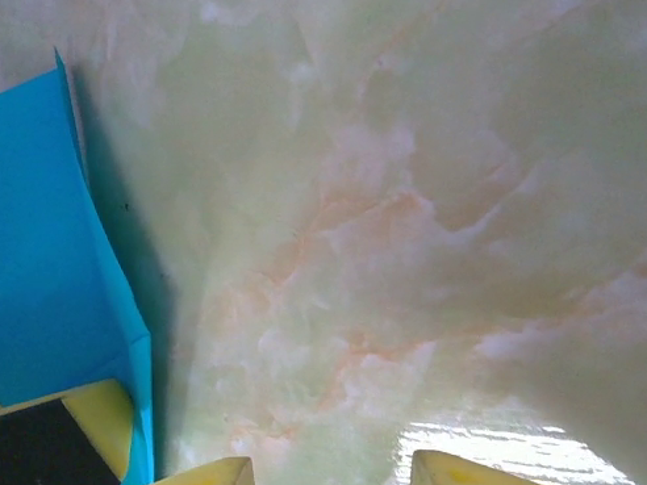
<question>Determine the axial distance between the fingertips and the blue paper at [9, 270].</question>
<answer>About 10.1 centimetres.</answer>
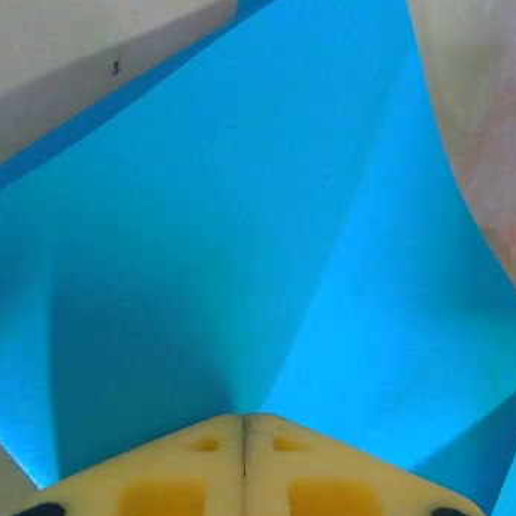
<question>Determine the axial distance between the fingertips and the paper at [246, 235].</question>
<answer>About 0.8 centimetres.</answer>
